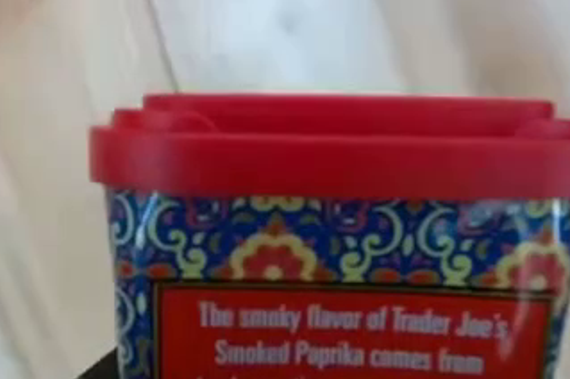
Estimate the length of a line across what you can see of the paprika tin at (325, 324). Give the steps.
Real size ≈ 3.8 cm
Endpoints: (118, 324), (561, 324)
Size in the image = 561 - 118 = 443 px
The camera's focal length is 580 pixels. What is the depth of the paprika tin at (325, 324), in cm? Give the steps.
Distance = focal length · real size / size in the image = 580 · 3.8 / 443 = 5.0 cm
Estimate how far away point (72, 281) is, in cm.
17.0
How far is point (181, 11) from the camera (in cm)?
16.0
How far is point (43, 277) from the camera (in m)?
0.17
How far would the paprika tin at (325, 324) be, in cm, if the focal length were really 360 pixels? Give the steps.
Distance = focal length · real size / size in the image = 360 · 3.8 / 443 = 3.1 cm
